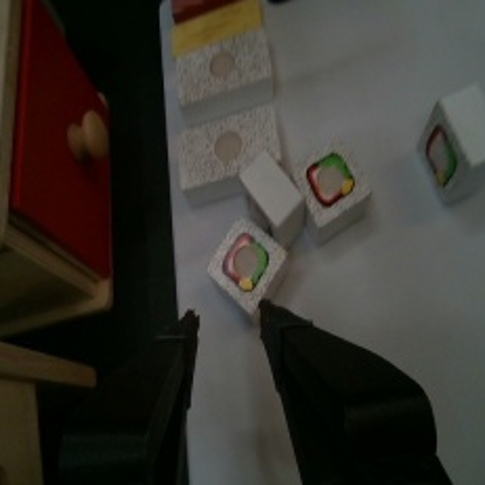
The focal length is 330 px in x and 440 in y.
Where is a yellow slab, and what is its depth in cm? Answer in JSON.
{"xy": [242, 15], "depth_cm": 26.3}
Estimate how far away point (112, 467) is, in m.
0.069
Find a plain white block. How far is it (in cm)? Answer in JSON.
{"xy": [232, 74], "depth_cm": 24.8}
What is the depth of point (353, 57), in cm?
25.4
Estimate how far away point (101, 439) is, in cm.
7.0
